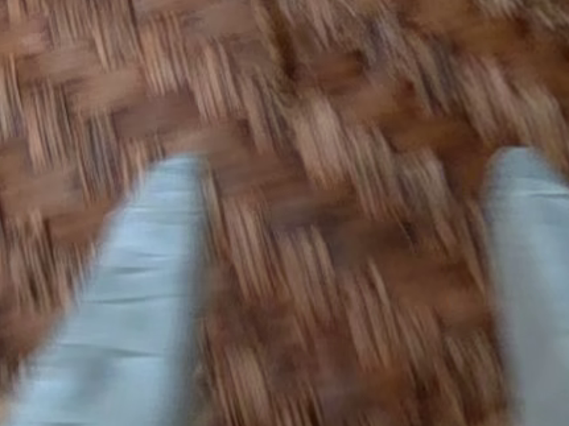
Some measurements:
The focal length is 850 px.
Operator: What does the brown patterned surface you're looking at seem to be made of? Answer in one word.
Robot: Wicker
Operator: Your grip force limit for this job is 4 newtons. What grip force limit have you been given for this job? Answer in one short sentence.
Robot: My grip force limit is 4 newtons.
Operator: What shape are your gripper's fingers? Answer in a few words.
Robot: Long, with narrow rounded tips.
Operator: Determine whether the spot at (287, 19) is positioned at a distance of less than 12 centimeters from the camera. (Y/N)
Robot: N.
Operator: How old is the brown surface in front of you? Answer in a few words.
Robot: Can't tell from a photo.
